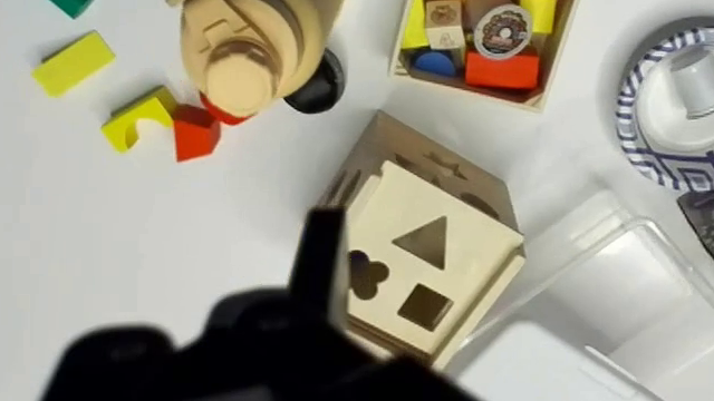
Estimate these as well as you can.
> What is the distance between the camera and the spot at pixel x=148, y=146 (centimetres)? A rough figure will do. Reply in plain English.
The spot at pixel x=148, y=146 lies at roughly 77 centimetres from the camera.
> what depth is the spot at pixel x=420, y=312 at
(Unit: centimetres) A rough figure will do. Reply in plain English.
The spot at pixel x=420, y=312 is at a depth of 68 centimetres.
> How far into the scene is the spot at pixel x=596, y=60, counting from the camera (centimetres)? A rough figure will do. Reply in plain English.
The depth of the spot at pixel x=596, y=60 is 71 centimetres.
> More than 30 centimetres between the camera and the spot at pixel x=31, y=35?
yes
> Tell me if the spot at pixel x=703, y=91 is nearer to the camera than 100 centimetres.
yes
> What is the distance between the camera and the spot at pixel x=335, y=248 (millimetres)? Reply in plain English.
The camera is separated from the spot at pixel x=335, y=248 by 140 millimetres.
